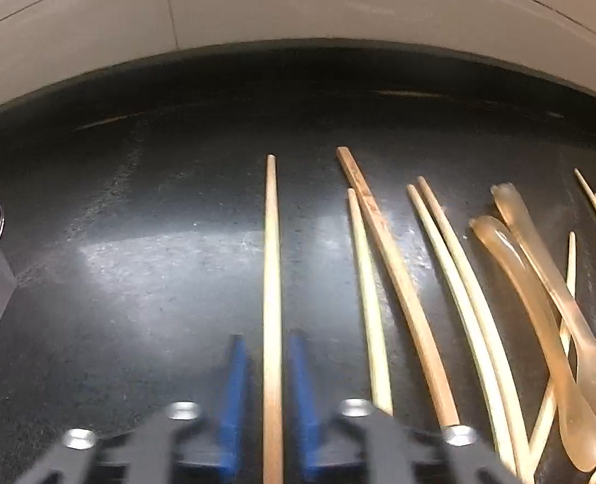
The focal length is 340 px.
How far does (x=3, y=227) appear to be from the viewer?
0.163m

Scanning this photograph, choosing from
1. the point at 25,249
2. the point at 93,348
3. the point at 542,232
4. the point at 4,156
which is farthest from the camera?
the point at 4,156

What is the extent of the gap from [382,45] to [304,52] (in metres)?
0.065

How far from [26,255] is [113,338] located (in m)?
0.087

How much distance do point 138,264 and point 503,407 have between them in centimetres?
17.5

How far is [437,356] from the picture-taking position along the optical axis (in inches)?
4.86

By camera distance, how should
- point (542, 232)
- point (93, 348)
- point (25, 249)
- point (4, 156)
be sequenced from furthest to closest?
point (4, 156), point (542, 232), point (25, 249), point (93, 348)

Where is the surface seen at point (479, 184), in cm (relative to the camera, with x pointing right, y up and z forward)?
(11.7, 3.8, 19.5)

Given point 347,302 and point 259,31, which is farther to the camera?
point 259,31

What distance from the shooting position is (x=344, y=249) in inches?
6.30

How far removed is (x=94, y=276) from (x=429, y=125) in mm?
239

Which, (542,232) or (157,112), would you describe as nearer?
(542,232)

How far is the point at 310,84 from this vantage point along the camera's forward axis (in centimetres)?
24.5

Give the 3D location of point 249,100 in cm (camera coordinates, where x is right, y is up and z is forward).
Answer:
(-3.4, 10.6, 23.8)

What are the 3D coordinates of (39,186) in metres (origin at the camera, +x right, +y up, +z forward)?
(-0.177, 0.042, 0.184)

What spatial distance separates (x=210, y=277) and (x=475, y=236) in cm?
13.9

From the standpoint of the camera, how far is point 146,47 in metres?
0.205

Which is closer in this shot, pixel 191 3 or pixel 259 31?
pixel 191 3

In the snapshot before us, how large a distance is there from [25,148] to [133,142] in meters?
0.118

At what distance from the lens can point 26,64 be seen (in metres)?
0.178

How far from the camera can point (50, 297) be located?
136 mm

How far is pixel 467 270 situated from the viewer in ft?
0.488

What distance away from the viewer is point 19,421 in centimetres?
9.7
